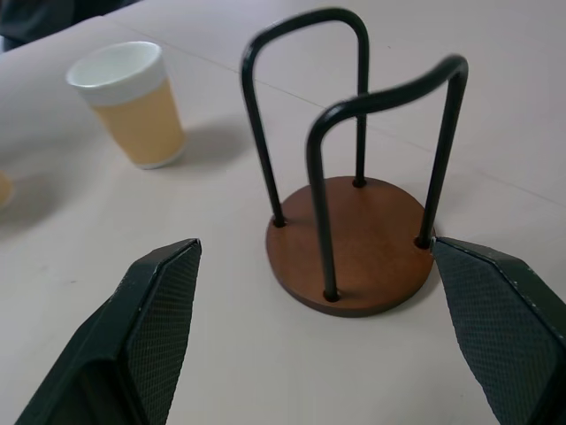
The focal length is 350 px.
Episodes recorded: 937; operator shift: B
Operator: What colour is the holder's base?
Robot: Brown
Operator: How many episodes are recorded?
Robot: 937 episodes
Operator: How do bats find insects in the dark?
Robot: Many bats use echolocation, making calls and listening for the echoes.
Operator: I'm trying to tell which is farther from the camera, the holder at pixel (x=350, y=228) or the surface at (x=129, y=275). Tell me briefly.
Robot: The holder at pixel (x=350, y=228) is the more distant one.
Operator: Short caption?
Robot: Gripper facing a holder on a table
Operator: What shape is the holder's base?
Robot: Round, like a disc
